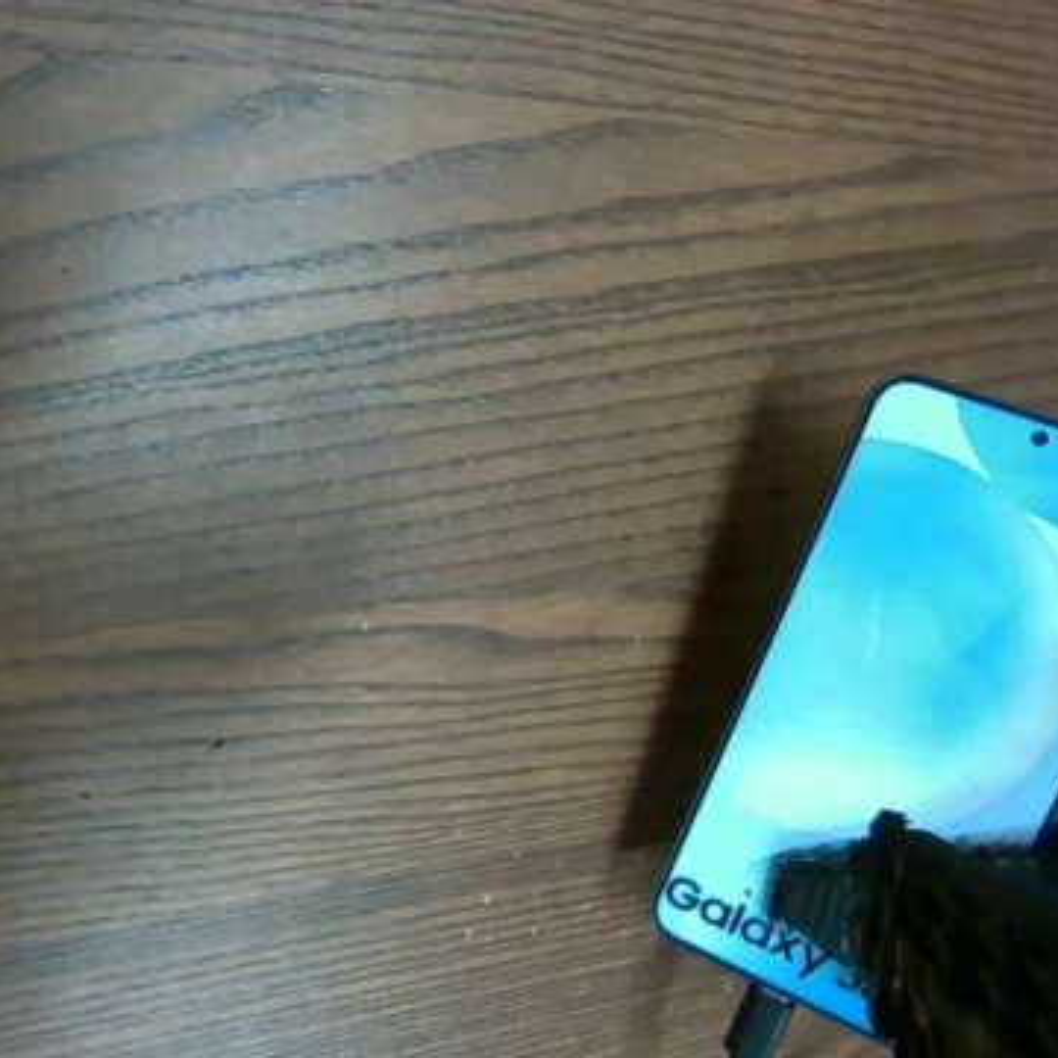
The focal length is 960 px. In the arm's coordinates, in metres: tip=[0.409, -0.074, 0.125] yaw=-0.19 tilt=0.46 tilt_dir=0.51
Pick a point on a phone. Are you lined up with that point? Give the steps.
Phone: at (1012, 530)
Going straight down, the gripper lands at: (203, 589)
Gap right in the image ≈ 0.180 m
Gap up in the image ≈ 0.015 m
Image right, in the arm's axes = (cos(yaw), sin(yaw)) = (cos(-0.19), sin(-0.19)) = (0.982, -0.189)
Image up, in the arm's axes = (-sin(yaw), cos(yaw)) = (0.189, 0.982)
Move = gap right × image right + gap up × image up = 0.180 × (0.982, -0.189) + 0.015 × (0.189, 0.982) = (0.180, -0.019) m
Target = tip + move = (0.409, -0.074) + (0.180, -0.019) = (0.589, -0.093) m
Length of the move = √(0.180² + (-0.019)²) = 0.181 m
Lined up (within 0.02 m)? 0.181 ≥ 0.02, so no
